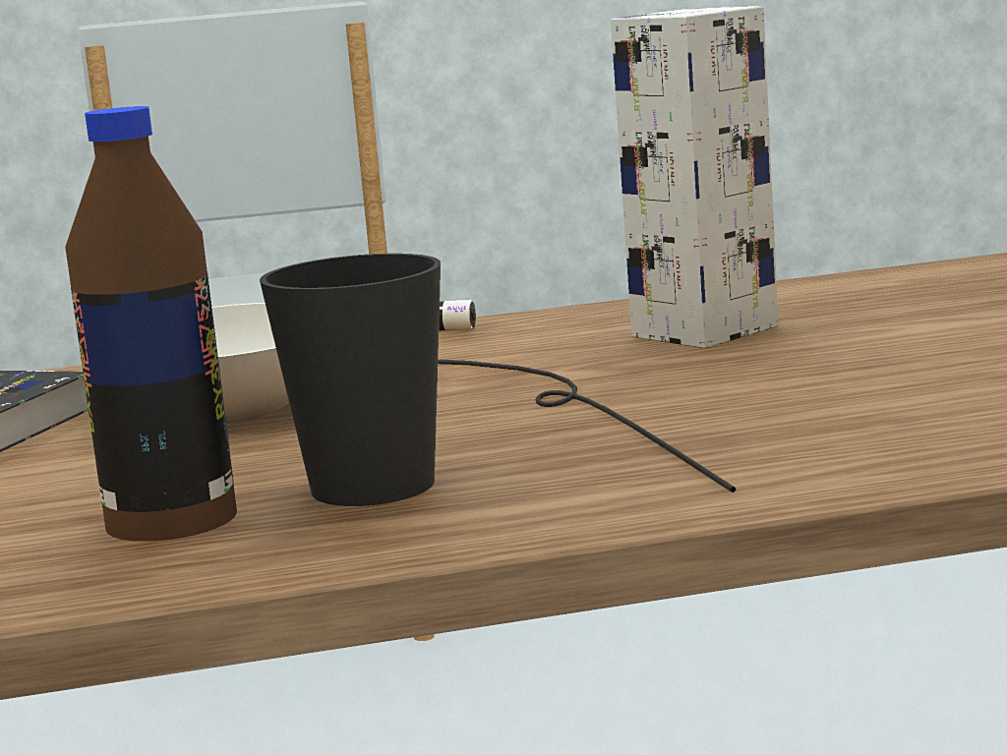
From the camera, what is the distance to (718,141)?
1.14 meters

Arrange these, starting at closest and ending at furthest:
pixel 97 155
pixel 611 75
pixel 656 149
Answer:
pixel 97 155
pixel 656 149
pixel 611 75

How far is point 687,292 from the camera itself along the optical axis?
115.3 cm

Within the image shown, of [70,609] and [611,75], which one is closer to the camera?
[70,609]

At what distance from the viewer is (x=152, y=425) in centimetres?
84.6

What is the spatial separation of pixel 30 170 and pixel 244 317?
10.003 ft

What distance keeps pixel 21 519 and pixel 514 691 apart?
4.591ft

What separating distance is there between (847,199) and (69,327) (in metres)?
1.87

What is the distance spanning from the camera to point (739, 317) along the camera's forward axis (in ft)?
3.84

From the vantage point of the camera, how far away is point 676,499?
85.5 centimetres

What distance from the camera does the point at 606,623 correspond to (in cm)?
244.3

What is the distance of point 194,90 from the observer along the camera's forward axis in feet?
8.59

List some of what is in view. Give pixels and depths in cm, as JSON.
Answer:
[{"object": "cup", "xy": [360, 372], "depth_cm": 86.1}, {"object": "bottle", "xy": [147, 342], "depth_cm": 83.6}]

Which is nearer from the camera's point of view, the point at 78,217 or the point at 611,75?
the point at 78,217

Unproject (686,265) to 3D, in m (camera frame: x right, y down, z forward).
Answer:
(0.118, -0.072, 1.149)

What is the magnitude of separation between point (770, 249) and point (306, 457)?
1.369 ft

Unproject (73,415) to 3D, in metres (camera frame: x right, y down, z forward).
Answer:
(-0.270, 0.024, 1.115)

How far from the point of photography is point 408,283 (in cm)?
85.8
